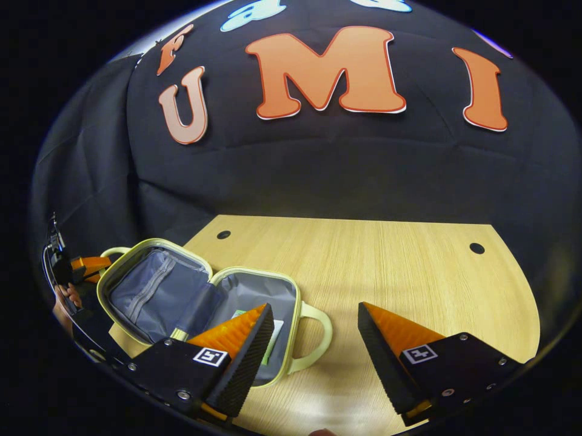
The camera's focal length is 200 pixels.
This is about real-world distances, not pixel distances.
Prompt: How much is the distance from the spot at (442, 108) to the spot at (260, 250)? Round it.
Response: 0.63 m.

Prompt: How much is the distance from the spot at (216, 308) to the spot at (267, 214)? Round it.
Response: 0.42 m.

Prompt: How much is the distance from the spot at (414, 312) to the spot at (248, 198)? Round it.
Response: 0.60 m.

